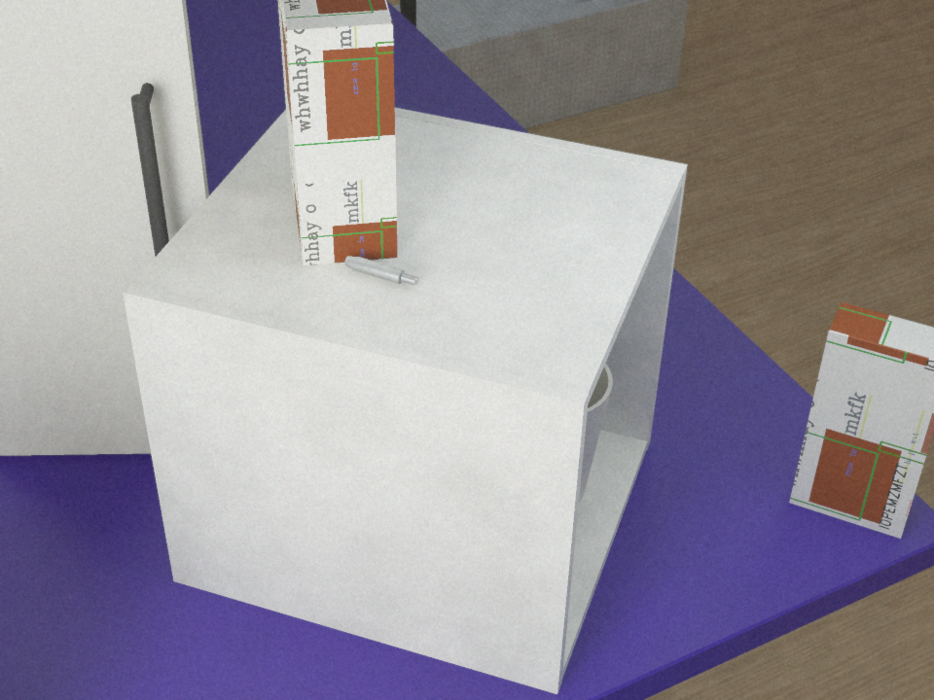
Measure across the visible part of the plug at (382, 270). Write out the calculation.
Actual span ≈ 4.9 cm
Edges: (346, 260), (418, 281)
Span in pixels = √((418 − 346)² + (281 − 260)²) = 75 px
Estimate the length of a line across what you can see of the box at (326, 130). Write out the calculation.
Actual span ≈ 6.3 cm
Edges: (288, 133), (394, 125)
Span in pixels = √((394 − 288)² + (133 − 125)²) = 106 px
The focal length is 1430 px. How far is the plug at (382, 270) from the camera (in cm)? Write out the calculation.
Distance from the camera = focal length × actual span ÷ span in pixels = 1430 × 4.9 ÷ 75 = 93.4 cm
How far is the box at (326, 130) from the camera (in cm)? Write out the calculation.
Distance from the camera = focal length × actual span ÷ span in pixels = 1430 × 6.3 ÷ 106 = 85.0 cm
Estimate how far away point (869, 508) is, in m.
1.086
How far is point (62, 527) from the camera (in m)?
1.086
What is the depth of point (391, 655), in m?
0.998
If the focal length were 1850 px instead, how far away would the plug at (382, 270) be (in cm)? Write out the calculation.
Distance from the camera = focal length × actual span ÷ span in pixels = 1850 × 4.9 ÷ 75 = 120.9 cm
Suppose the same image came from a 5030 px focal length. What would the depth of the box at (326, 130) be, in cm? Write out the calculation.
Distance from the camera = focal length × actual span ÷ span in pixels = 5030 × 6.3 ÷ 106 = 299.0 cm
